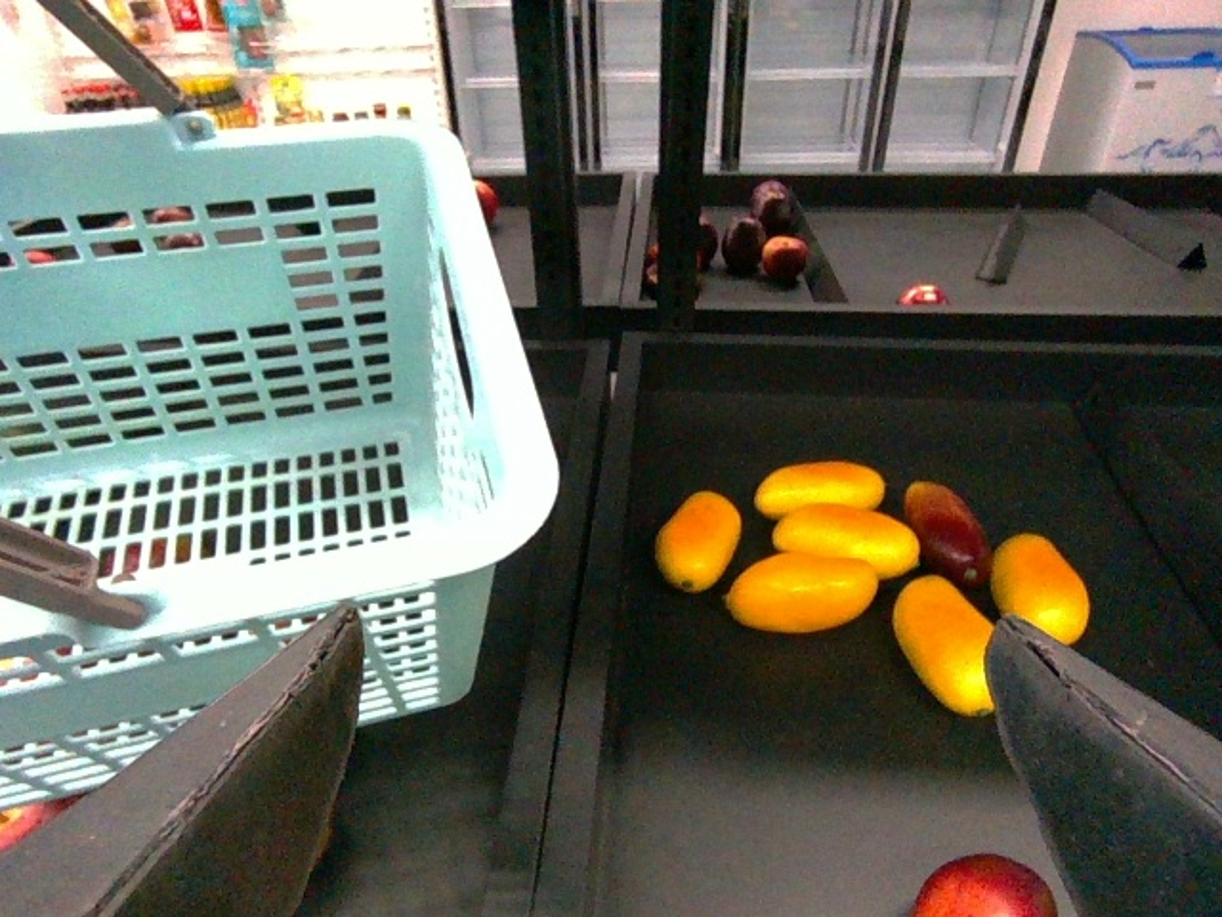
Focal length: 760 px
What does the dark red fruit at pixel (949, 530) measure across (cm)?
About 5.2 centimetres.
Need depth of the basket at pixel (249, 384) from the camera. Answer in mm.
The depth is 453 millimetres.
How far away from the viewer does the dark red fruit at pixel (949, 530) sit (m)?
Around 0.647 metres.
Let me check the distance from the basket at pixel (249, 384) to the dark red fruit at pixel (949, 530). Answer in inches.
Estimated: 21.7 inches.
